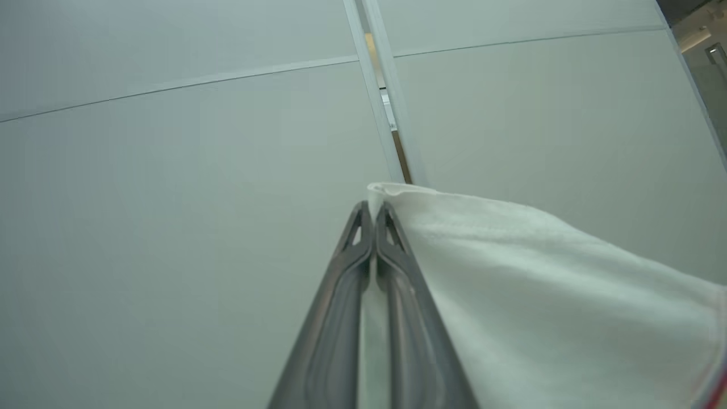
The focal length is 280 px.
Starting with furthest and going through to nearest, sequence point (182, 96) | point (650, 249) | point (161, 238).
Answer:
point (650, 249), point (182, 96), point (161, 238)

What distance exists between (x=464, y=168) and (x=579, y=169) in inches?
12.36

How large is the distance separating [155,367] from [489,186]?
79.7 cm

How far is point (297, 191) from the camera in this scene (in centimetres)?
60.8

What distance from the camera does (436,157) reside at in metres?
0.662

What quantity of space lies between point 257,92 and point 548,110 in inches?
29.02

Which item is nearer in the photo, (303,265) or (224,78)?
(303,265)

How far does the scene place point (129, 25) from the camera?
61.8cm

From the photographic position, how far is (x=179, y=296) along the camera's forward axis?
0.541 metres

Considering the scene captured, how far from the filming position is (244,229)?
580 millimetres

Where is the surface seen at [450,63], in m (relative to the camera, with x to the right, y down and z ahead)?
(0.225, -0.342, 0.713)

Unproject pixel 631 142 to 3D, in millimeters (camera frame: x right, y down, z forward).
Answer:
(736, -147, 737)

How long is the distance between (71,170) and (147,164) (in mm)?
158

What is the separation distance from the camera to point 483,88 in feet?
2.330

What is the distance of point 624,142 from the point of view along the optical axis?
0.734 metres

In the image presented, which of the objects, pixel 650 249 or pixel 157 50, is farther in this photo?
pixel 650 249

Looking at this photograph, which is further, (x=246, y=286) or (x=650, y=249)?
(x=650, y=249)

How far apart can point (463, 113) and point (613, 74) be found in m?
0.498

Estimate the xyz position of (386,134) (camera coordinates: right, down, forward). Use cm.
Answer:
(5.5, -14.4, 66.0)

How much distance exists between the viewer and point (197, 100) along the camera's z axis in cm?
61.6

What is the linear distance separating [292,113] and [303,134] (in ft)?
0.187

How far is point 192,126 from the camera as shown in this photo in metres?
0.605

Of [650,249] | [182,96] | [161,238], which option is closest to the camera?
[161,238]
